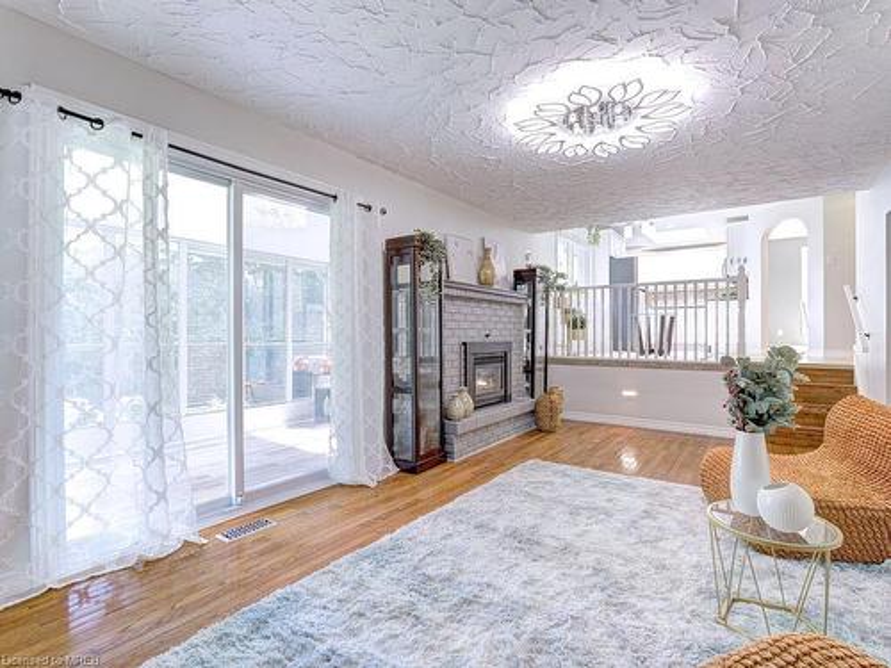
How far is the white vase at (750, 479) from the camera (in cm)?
194.1
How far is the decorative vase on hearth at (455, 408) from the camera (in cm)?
441.8
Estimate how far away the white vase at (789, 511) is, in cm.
167.6
